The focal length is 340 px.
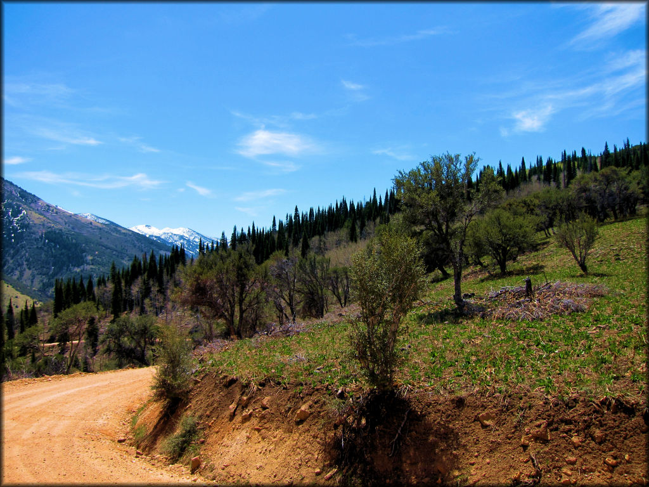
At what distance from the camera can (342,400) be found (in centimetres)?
896

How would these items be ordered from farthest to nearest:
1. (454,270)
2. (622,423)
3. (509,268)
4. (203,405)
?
1. (509,268)
2. (454,270)
3. (203,405)
4. (622,423)

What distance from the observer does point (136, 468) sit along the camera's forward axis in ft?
30.5

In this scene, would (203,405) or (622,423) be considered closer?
(622,423)

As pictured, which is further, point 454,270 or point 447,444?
point 454,270

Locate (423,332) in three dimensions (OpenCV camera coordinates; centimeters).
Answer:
(389, 349, 1325)

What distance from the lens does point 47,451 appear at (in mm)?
9344

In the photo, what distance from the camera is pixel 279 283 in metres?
34.0

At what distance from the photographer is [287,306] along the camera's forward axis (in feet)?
143

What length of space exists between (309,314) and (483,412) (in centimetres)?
2858

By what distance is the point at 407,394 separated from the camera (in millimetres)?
8539

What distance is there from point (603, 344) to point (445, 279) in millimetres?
28352

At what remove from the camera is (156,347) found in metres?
13.0

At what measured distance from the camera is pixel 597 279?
63.2ft

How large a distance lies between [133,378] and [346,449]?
51.3 feet

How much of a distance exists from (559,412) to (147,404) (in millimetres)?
13952

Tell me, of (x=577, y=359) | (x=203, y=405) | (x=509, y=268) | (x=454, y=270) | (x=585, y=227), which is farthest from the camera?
(x=509, y=268)

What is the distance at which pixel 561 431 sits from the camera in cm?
675

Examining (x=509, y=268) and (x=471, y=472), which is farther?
(x=509, y=268)

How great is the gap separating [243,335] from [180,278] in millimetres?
7558

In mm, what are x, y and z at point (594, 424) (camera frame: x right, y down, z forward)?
(5299, 3556, 6645)

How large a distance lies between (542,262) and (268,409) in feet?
104

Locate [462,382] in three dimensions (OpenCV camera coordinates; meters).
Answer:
(3.50, 3.50, 8.55)
